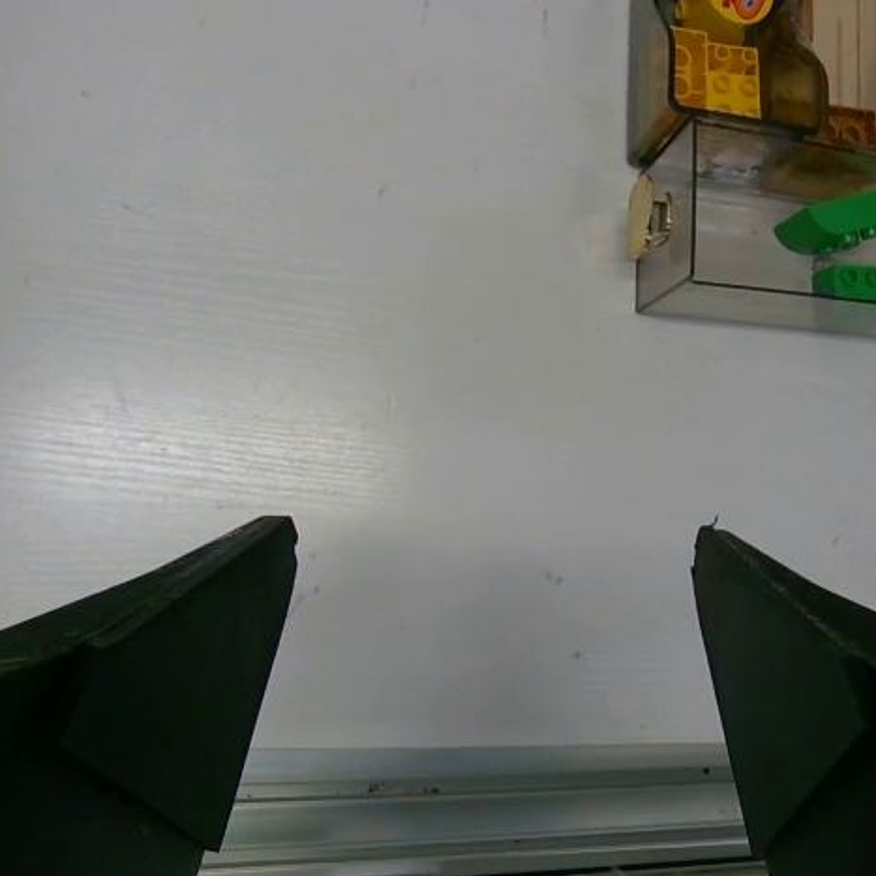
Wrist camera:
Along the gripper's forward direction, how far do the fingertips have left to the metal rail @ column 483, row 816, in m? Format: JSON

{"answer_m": 0.010}

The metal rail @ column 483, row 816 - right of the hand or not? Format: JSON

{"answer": false}

